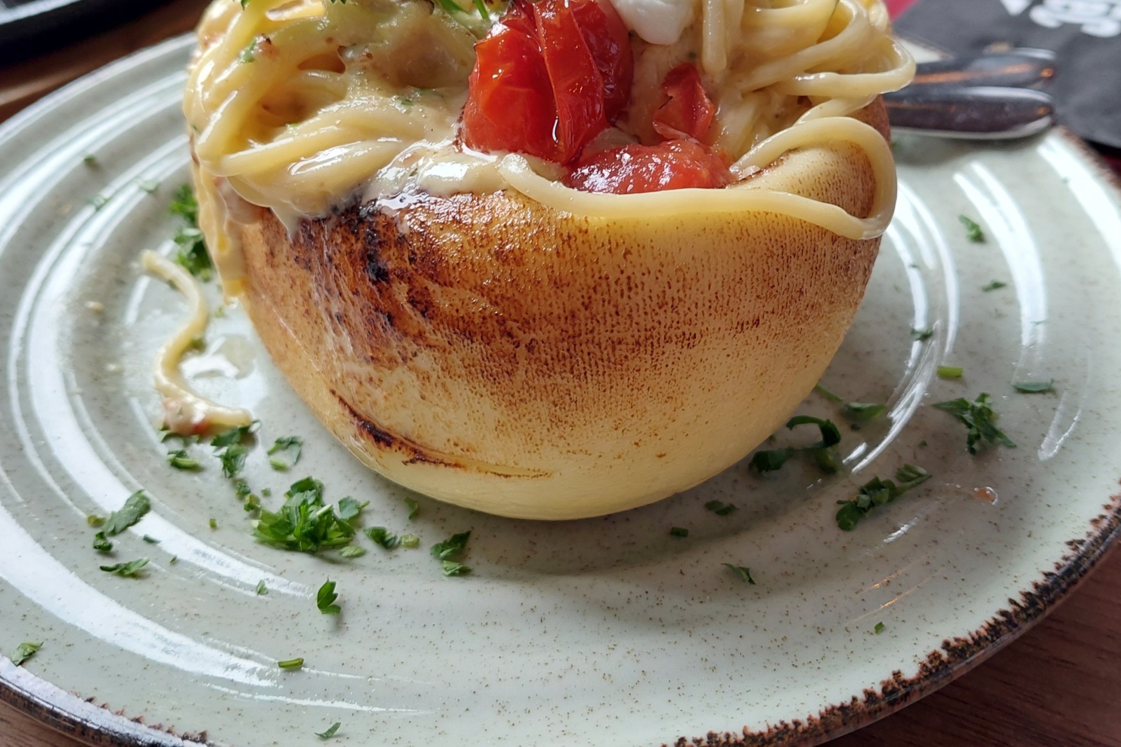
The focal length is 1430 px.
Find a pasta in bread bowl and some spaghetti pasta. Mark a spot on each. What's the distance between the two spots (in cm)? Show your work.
Pasta in bread bowl: pixel (546, 184), depth: about 24.4 cm
Spaghetti pasta: pixel (413, 70), depth: about 27.3 cm
Gap across the image: about 3.6 cm
Depth gap = 27.3 - 24.4 = 2.9 cm
Straight-line distance = sqrt(gap across the image^2 + depth gap^2) = sqrt(3.6^2 + 2.9^2) = 4.6 cm
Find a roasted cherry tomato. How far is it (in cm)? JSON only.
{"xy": [550, 75], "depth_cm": 25.7}
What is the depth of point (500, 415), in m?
0.252
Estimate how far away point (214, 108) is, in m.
0.273
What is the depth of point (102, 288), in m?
0.341
